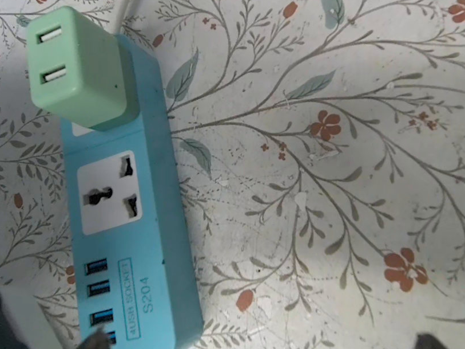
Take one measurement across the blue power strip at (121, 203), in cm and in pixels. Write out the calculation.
Physical size ≈ 5.6 cm
Endpoints: (69, 213), (180, 194)
Size in pixels = √((180 − 69)² + (213 − 194)²) = 113 px
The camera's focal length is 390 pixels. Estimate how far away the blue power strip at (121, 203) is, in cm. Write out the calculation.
Depth = focal length × physical size / size in pixels = 390 × 5.6 / 113 = 19.3 cm
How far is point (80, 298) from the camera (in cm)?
18.8
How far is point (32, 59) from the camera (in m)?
0.167
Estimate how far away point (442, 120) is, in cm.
19.2
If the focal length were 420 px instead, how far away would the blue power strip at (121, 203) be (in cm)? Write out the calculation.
Depth = focal length × physical size / size in pixels = 420 × 5.6 / 113 = 20.8 cm
